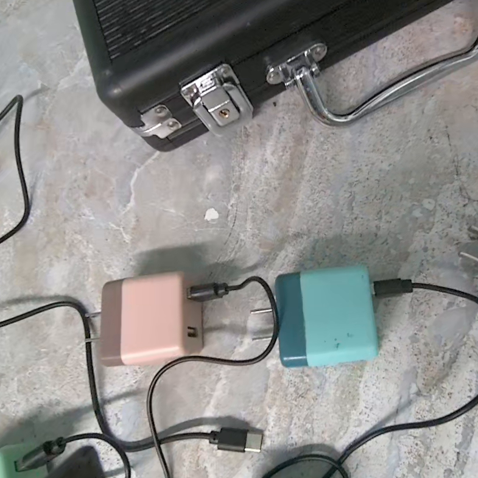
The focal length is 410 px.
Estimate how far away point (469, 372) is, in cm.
19.2
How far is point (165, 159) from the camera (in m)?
0.258
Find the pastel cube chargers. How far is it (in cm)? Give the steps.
Location: (329, 315)
Edge pixels: (280, 321), (374, 313)
Span in pixels = √((374 − 280)² + (321 − 313)²) = 94 px
True span ≈ 4.2 cm
Depth = focal length × true span ÷ span in pixels = 410 × 4.2 ÷ 94 = 18.3 cm
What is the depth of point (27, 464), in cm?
20.3
